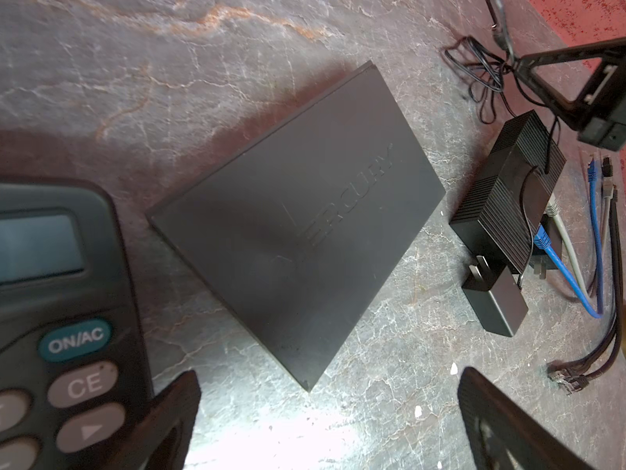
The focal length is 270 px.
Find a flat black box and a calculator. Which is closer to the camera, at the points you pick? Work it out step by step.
Flat black box: pixel (297, 228), depth ≈ 13.2 cm
Calculator: pixel (37, 326), depth ≈ 8.1 cm
Depths: 8.1 < 13.2
Closer to the camera: calculator
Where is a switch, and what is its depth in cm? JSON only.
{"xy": [509, 204], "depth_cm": 23.7}
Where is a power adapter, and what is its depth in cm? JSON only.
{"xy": [493, 301], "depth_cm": 21.4}
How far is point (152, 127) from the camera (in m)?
0.13
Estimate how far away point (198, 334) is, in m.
0.13
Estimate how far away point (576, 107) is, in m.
0.24
